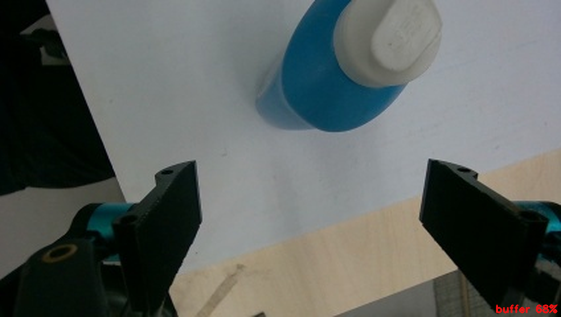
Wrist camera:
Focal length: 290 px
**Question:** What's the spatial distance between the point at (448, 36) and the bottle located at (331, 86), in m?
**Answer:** 0.259 meters.

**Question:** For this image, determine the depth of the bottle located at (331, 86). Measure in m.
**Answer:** 0.107 meters.

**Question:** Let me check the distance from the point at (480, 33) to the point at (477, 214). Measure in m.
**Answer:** 0.305 meters.

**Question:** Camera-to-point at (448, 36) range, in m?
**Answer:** 0.291 meters.

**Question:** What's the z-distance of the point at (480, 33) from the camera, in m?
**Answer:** 0.296 meters.

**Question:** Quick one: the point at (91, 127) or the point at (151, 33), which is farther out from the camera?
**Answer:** The point at (91, 127).

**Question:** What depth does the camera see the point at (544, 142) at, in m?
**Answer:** 0.326 meters.

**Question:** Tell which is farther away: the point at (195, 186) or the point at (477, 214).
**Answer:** The point at (195, 186).

